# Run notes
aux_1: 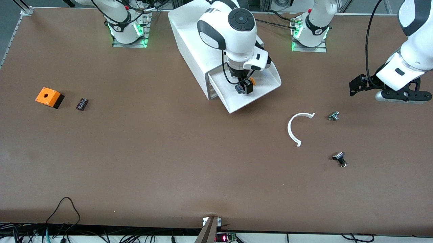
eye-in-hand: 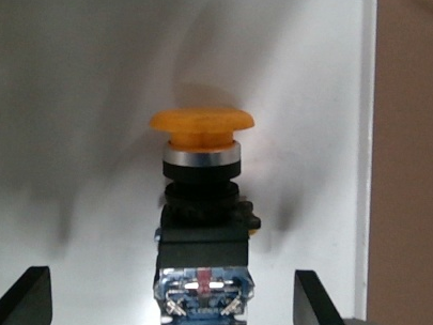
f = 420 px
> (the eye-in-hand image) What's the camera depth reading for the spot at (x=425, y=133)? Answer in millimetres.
396 mm
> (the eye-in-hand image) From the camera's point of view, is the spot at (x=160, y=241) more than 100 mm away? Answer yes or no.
yes
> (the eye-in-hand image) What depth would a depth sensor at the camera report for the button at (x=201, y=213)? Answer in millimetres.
151 mm
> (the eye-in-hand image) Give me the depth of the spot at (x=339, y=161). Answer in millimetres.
179 mm
